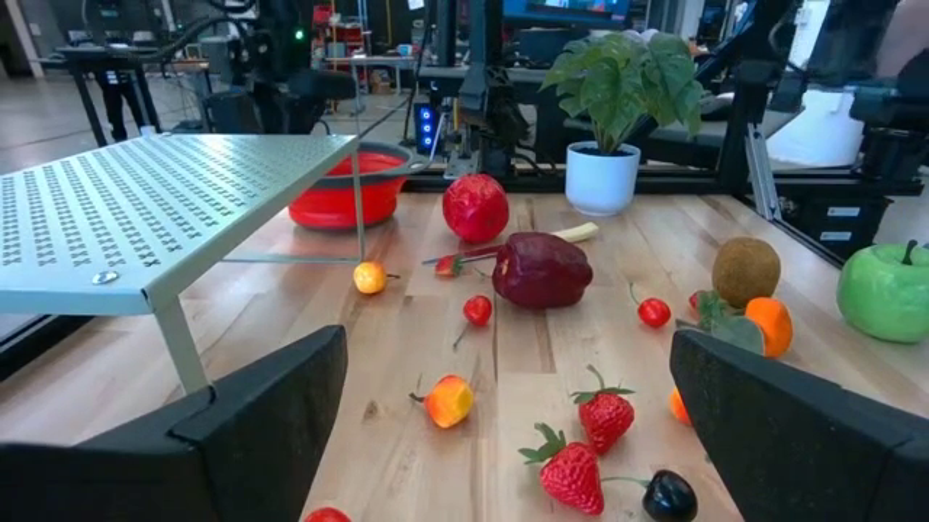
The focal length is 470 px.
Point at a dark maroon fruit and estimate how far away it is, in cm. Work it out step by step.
Location: (545, 271)
Edges: (494, 270), (591, 270)
Apparent size = 591 - 494 = 97 px
True size: about 8.8 cm
Depth = focal length * true size / apparent size = 470 * 8.8 / 97 = 42.6 cm
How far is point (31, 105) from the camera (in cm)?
364.3
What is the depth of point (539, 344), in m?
0.383
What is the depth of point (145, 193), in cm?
28.9
